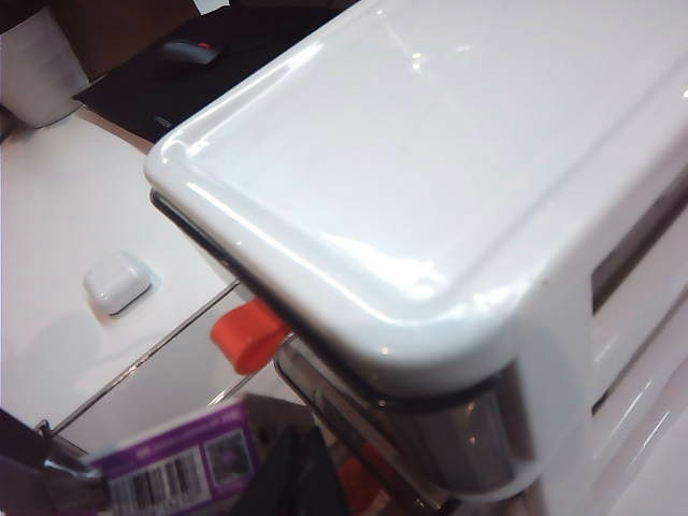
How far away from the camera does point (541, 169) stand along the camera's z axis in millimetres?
94

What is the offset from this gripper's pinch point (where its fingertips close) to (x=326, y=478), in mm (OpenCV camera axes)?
(5, 0, -15)

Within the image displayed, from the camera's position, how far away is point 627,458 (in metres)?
0.196

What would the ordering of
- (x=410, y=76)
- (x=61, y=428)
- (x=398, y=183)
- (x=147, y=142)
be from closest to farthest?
(x=398, y=183), (x=410, y=76), (x=61, y=428), (x=147, y=142)

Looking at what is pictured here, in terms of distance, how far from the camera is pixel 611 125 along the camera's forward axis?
96mm

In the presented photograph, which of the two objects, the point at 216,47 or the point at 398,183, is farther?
the point at 216,47

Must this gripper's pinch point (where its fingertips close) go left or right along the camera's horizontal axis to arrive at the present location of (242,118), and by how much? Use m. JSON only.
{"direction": "left", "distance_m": 0.025}

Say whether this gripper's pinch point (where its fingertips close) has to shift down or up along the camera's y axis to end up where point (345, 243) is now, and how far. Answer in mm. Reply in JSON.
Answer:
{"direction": "up", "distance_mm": 40}

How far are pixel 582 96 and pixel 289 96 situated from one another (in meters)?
0.087

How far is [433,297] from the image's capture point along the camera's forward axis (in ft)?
0.266

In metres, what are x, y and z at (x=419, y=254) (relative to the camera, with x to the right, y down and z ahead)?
(0.013, 0.000, 0.089)

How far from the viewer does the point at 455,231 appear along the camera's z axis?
9.0cm

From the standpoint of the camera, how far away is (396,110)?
0.421ft

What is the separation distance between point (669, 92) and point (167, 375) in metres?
0.301

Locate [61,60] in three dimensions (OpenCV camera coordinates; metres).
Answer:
(-0.446, -0.303, 0.758)

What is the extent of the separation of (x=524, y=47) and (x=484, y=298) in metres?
0.082

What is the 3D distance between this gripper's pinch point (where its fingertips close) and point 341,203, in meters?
0.051

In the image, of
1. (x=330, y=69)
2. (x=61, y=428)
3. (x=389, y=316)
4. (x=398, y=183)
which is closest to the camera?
(x=389, y=316)

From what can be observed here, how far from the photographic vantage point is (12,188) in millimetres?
640

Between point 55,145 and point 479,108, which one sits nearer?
point 479,108

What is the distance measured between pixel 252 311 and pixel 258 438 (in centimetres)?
3.4

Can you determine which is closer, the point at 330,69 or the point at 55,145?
the point at 330,69

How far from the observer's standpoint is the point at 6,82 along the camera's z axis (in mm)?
726

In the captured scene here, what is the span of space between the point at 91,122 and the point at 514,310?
784 millimetres

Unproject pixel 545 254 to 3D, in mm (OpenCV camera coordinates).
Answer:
(32, 0, 80)

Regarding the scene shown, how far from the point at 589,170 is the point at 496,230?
0.069 feet

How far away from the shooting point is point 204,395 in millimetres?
292
